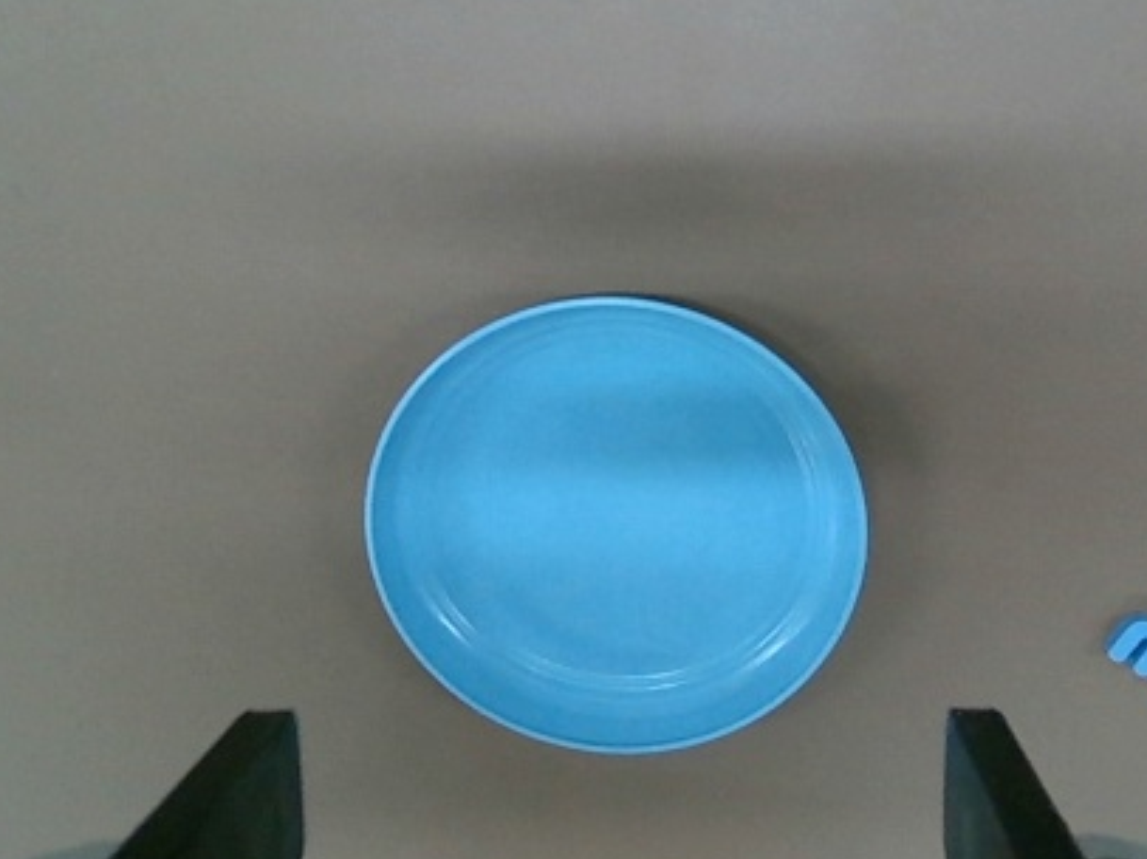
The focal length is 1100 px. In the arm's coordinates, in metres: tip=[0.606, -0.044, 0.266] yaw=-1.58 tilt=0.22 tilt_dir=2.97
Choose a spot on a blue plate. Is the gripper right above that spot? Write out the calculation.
Blue plate: at (620, 521)
Where the gripper would land: (693, 265)
Error right in the picture ≈ -0.032 m
Error up in the picture ≈ -0.105 m
Picture right, in the arm's axes = (cos(yaw), sin(yaw)) = (cos(-1.58), sin(-1.58)) = (-0.009, -1.000)
Picture up, in the arm's axes = (-sin(yaw), cos(yaw)) = (1.000, -0.009)
Move = error right × picture right + error up × picture up = -0.032 × (-0.009, -1.000) + (-0.105) × (1.000, -0.009) = (-0.105, 0.033) m
Target = tip + move = (0.606, -0.044) + (-0.105, 0.033) = (0.501, -0.011) m
Distance to move = √((-0.105)² + 0.033²) = 0.110 m
Lined up (within 0.02 m)? 0.110 ≥ 0.02, so no
